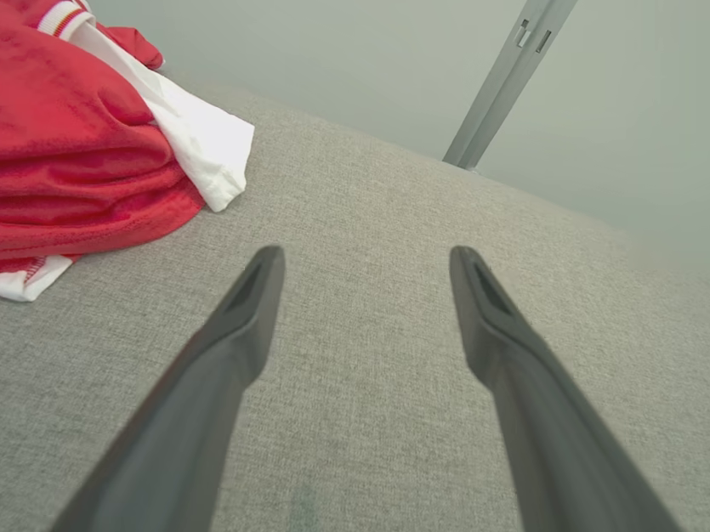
How far away from the viewer does point (375, 272) sit? In cm, please. Leave out the unit.
Answer: 26.6
Camera-to-point (356, 324) range? In cm, please. Leave out the unit.
Answer: 23.3
does point (16, 124) sit further than 8 cm away from the lens
Answer: yes
Of point (431, 314) and point (676, 131), which sits deeper in the scene?
Answer: point (676, 131)
Let me know the depth of point (475, 99). In cm, please. Leave out the unit.
Answer: 68.9
